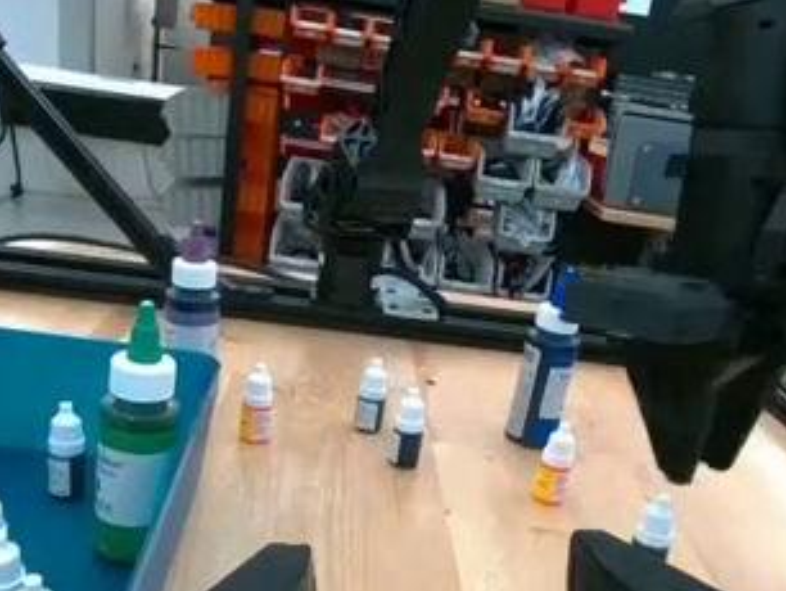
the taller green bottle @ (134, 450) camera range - 0.35 metres.
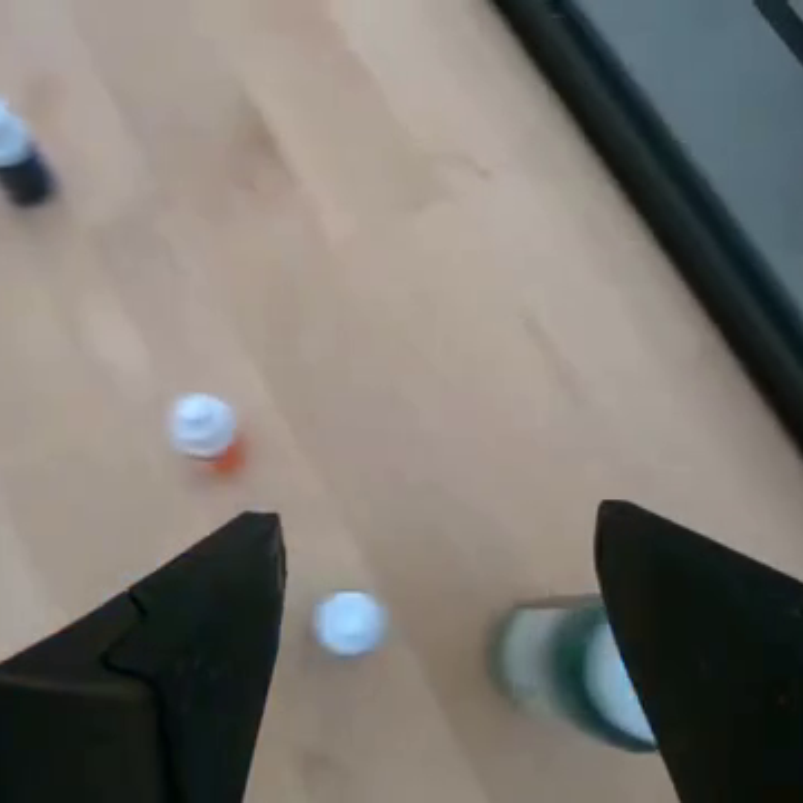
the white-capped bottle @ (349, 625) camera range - 0.19 metres.
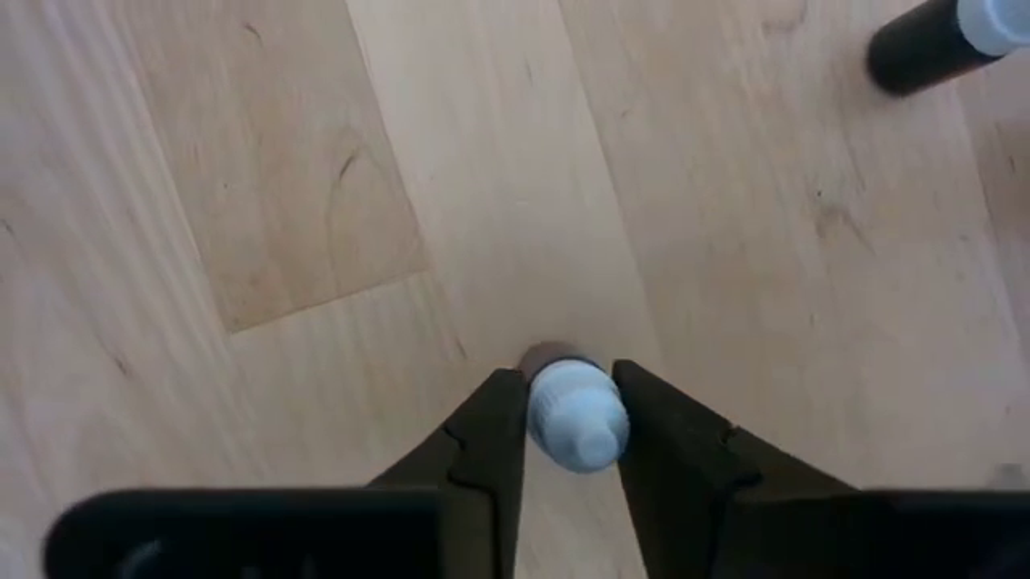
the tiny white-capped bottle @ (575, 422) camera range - 0.08 metres.
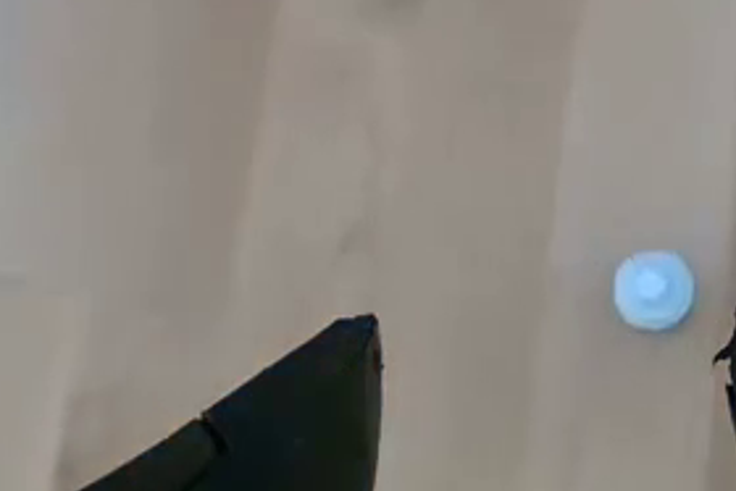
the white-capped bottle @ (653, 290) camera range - 0.19 metres.
